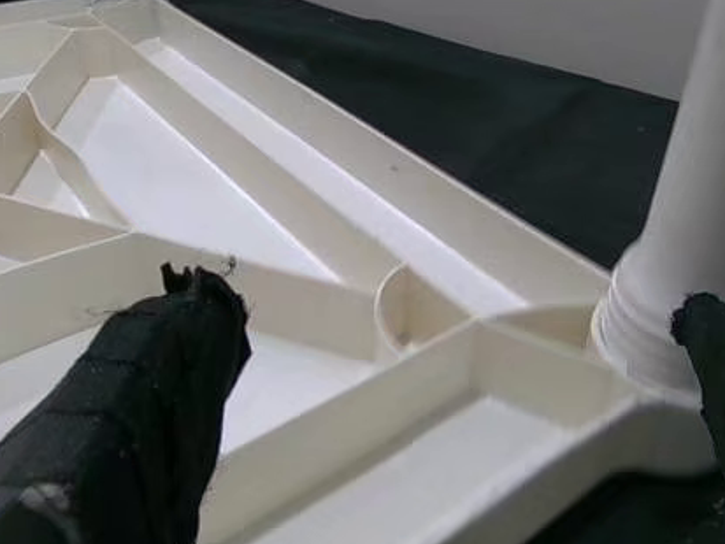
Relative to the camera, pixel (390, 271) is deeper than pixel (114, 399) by 19.1 cm.
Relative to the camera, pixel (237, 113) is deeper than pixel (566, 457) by 21.2 cm.
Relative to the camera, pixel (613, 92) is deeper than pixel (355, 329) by 22.6 cm.
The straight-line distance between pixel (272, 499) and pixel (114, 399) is 13.2 cm.
